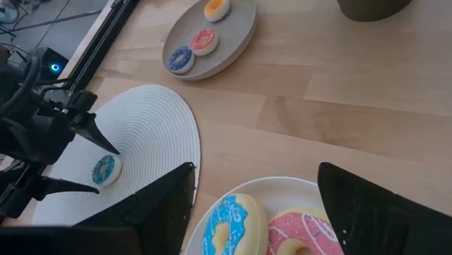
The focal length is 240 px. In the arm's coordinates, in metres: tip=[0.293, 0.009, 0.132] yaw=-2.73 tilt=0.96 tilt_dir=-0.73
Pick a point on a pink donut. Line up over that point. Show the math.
Pink donut: at (305, 241)
Where the gripper would land: (332, 216)
Gap right in the picture ≈ -0.019 m
Gap up in the picture ≈ -0.022 m
Picture right, in the arm's axes = (cos(yaw), sin(yaw)) = (cos(-2.73), sin(-2.73)) = (-0.916, -0.400)
Picture up, in the arm's axes = (-sin(yaw), cos(yaw)) = (0.400, -0.916)
Move = gap right × picture right + gap up × picture up = -0.019 × (-0.916, -0.400) + (-0.022) × (0.400, -0.916) = (0.009, 0.028) m
Target = tip + move = (0.293, 0.009) + (0.009, 0.028) = (0.302, 0.037) m
Length of the move = √(0.009² + 0.028²) = 0.029 m
Already lined up (within 0.02 m)? 0.029 ≥ 0.02, so no
